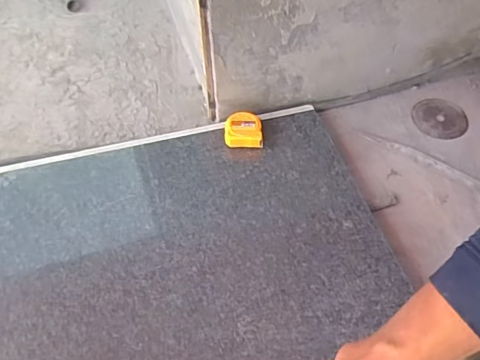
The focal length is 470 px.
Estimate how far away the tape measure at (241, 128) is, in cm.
75.5
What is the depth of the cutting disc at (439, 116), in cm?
85.3
